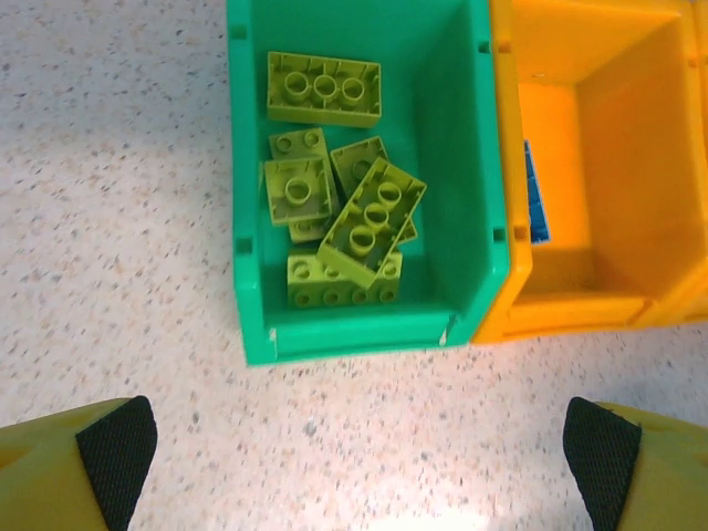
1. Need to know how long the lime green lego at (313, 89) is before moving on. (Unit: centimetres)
6.3 centimetres.
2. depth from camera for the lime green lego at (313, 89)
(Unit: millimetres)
236 millimetres.
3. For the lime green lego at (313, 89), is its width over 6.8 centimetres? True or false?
False.
